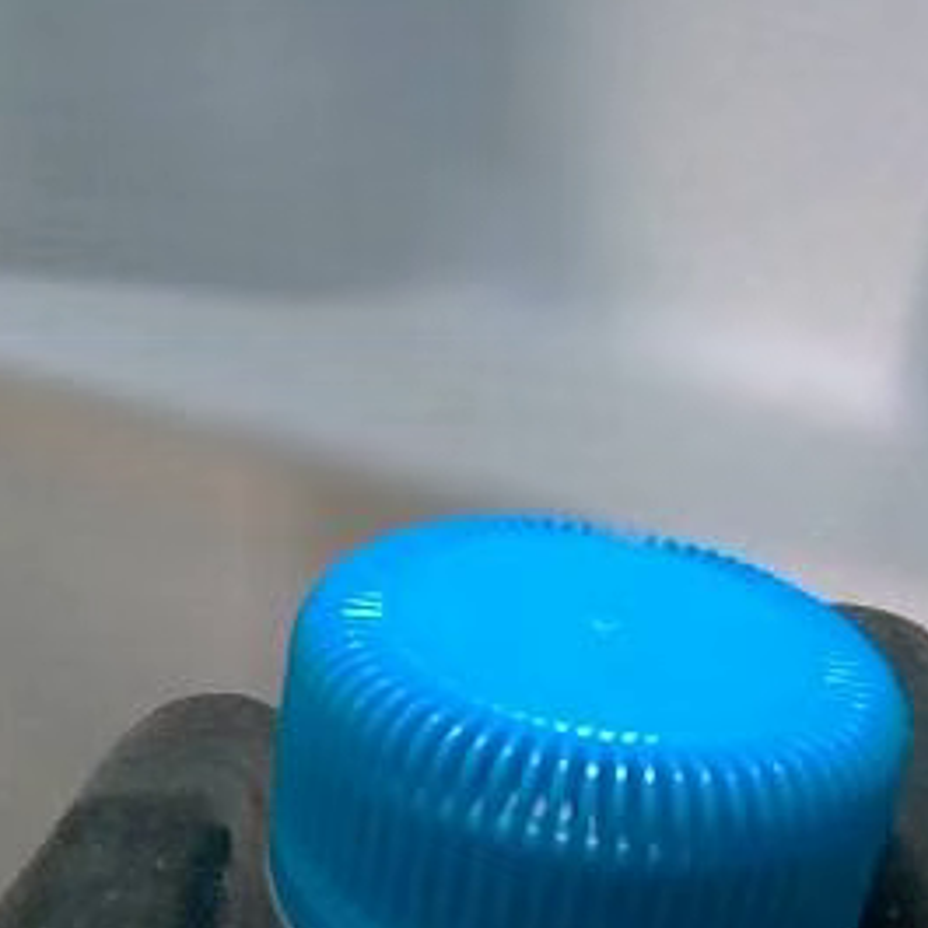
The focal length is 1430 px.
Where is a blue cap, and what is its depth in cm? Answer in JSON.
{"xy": [593, 761], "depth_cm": 6.0}
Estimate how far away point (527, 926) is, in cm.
6.1
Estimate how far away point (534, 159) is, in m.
0.259
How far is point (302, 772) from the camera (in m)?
0.068
